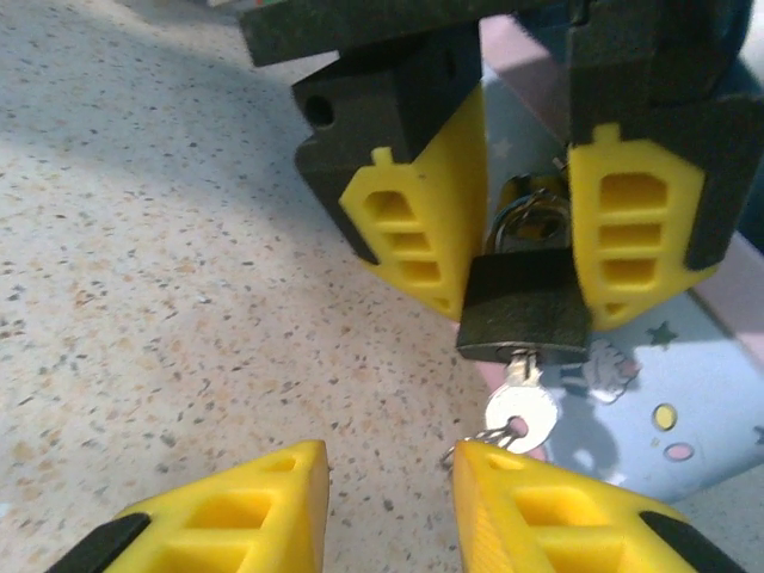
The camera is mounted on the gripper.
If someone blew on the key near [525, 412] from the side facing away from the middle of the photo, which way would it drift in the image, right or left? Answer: left
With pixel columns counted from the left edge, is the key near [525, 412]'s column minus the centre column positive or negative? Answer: positive
